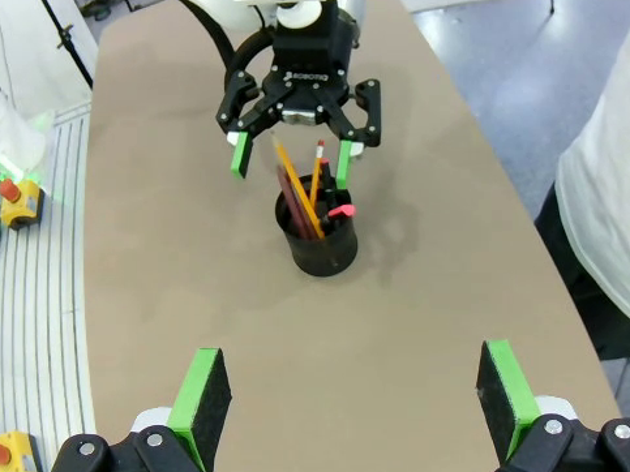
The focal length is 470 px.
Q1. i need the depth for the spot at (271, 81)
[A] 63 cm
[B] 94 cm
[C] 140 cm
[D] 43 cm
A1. D

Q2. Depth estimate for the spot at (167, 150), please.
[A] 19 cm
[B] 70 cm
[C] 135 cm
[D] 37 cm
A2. B

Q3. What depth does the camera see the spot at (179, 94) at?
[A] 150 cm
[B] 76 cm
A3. B

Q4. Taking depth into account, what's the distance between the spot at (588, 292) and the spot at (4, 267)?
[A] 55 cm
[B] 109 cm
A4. B

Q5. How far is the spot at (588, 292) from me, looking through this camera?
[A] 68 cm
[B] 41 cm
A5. A

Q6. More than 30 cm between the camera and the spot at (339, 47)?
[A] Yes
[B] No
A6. A

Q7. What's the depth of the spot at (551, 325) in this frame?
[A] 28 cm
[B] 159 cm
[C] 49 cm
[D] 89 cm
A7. C

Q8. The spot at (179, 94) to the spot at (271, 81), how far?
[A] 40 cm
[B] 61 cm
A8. A

